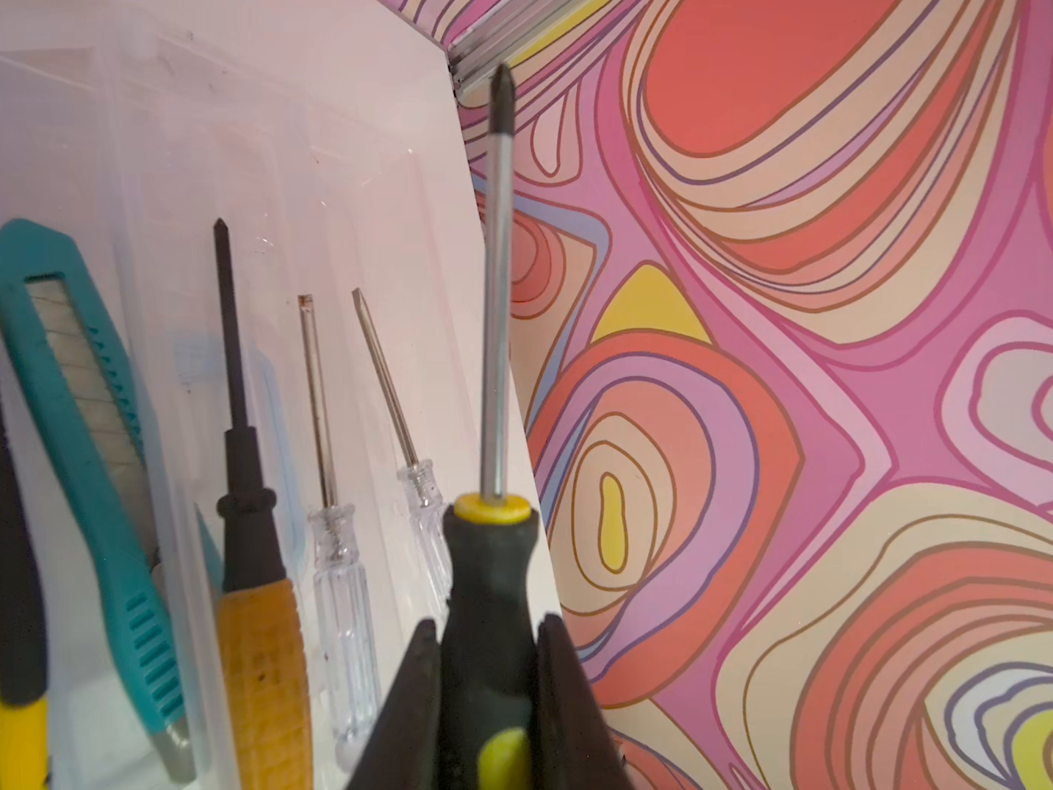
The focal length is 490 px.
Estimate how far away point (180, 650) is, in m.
0.138
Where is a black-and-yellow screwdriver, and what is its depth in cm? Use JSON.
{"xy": [490, 520], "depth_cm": 8.9}
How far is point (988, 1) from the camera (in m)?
0.344
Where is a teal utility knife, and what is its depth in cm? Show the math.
Position in the image: (54, 321)
Endpoints: (20, 219), (179, 680)
Apparent size = √((179 - 20)² + (680 - 219)²) = 488 px
Real size ≈ 13.5 cm
Distance = focal length · real size / apparent size = 490 · 13.5 / 488 = 13.6 cm
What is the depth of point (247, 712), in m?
0.123
